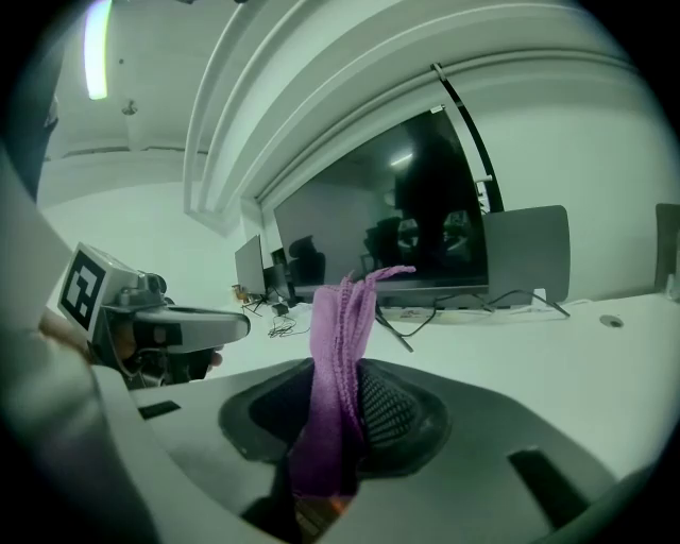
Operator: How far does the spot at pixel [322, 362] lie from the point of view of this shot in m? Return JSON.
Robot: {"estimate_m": 0.093}
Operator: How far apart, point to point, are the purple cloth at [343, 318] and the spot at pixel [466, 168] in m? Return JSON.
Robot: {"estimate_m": 0.313}
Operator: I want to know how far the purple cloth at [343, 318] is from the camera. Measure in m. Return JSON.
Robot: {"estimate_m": 0.097}
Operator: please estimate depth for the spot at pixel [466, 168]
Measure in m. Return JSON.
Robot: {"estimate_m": 0.196}
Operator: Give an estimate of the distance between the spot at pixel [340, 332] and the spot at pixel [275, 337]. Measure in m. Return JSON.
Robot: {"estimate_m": 0.503}
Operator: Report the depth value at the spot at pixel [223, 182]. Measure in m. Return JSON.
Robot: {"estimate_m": 1.263}
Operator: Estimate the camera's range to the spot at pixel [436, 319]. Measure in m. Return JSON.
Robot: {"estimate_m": 0.389}
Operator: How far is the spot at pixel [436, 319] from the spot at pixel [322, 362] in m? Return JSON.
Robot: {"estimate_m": 0.404}
